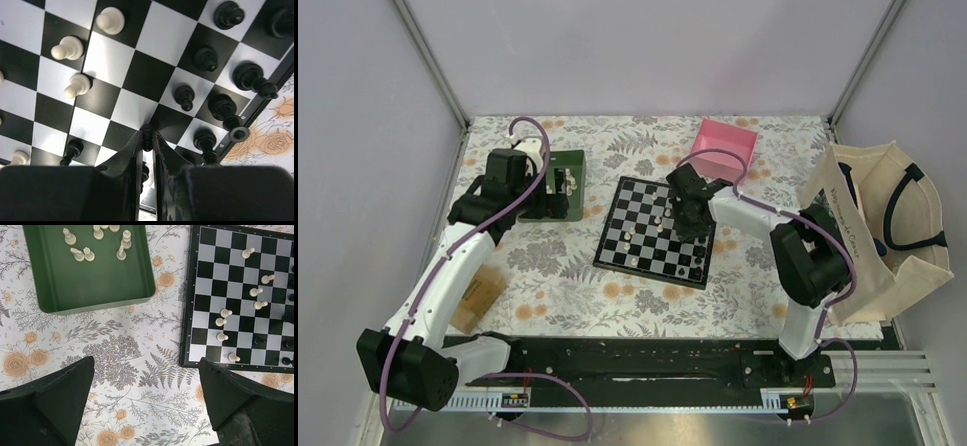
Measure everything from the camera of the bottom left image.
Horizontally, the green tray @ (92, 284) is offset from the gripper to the left.
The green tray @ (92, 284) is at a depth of thirty-three centimetres.
